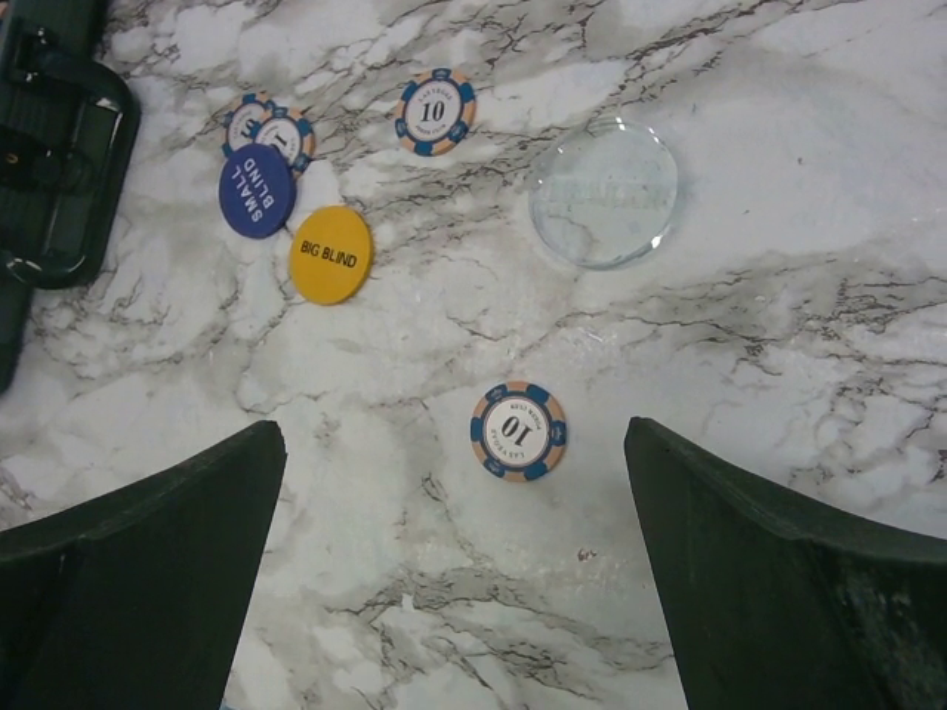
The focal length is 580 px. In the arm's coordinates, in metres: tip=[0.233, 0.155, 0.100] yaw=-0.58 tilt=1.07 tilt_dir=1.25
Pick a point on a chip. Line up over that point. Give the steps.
Chip: pixel (518, 422)
Going straight down, the gripper lands at: (555, 435)
Error right in the picture ≈ -0.015 m
Error up in the picture ≈ 0.005 m
Picture right, in the arm's axes = (cos(yaw), sin(yaw)) = (cos(-0.58), sin(-0.58)) = (0.836, -0.548)
Picture up, in the arm's axes = (-sin(yaw), cos(yaw)) = (0.548, 0.836)
Move = error right × picture right + error up × picture up = -0.015 × (0.836, -0.548) + 0.005 × (0.548, 0.836) = (-0.010, 0.012) m
Goal = tip + move = (0.233, 0.155) + (-0.010, 0.012) = (0.223, 0.167) m
Length of the move = √((-0.010)² + 0.012²) = 0.016 m
Lined up before the move (within 0.02 m)? 0.016 < 0.02, so yes
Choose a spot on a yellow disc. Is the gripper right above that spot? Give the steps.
Yellow disc: pixel (333, 250)
Going straight down, the gripper lands at: (555, 435)
Error right in the picture ≈ -0.105 m
Error up in the picture ≈ 0.088 m
Picture right, in the arm's axes = (cos(yaw), sin(yaw)) = (cos(-0.58), sin(-0.58)) = (0.836, -0.548)
Picture up, in the arm's axes = (-sin(yaw), cos(yaw)) = (0.548, 0.836)
Move = error right × picture right + error up × picture up = -0.105 × (0.836, -0.548) + 0.088 × (0.548, 0.836) = (-0.040, 0.131) m
Goal = tip + move = (0.233, 0.155) + (-0.040, 0.131) = (0.193, 0.286) m
Length of the move = √((-0.040)² + 0.131²) = 0.137 m
Lined up (within 0.02 m)? 0.137 ≥ 0.02, so no
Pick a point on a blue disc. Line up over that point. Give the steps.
Blue disc: pixel (258, 185)
Going straight down, the gripper lands at: (555, 435)
Error right in the picture ≈ -0.150 m
Error up in the picture ≈ 0.128 m
Picture right, in the arm's axes = (cos(yaw), sin(yaw)) = (cos(-0.58), sin(-0.58)) = (0.836, -0.548)
Picture up, in the arm's axes = (-sin(yaw), cos(yaw)) = (0.548, 0.836)
Move = error right × picture right + error up × picture up = -0.150 × (0.836, -0.548) + 0.128 × (0.548, 0.836) = (-0.055, 0.189) m
Goal = tip + move = (0.233, 0.155) + (-0.055, 0.189) = (0.178, 0.344) m
Length of the move = √((-0.055)² + 0.189²) = 0.197 m
Lined up before the move (within 0.02 m)? 0.197 ≥ 0.02, so no
